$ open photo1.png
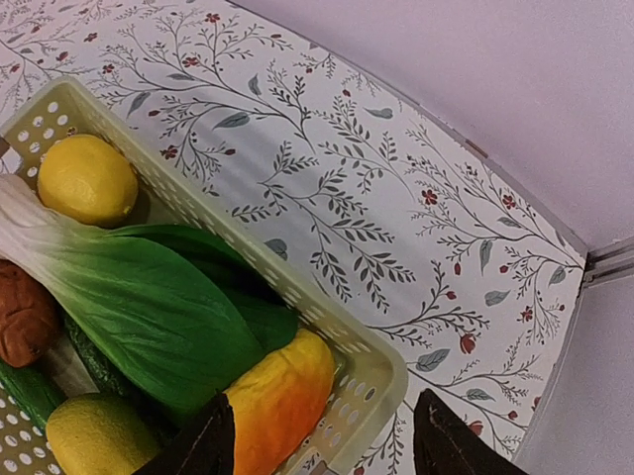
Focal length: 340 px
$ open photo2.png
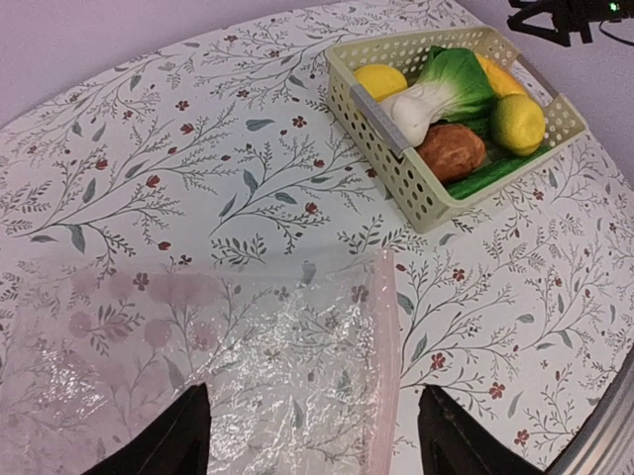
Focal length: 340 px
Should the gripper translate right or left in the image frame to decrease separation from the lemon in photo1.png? left
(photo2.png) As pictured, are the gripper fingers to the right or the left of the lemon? left
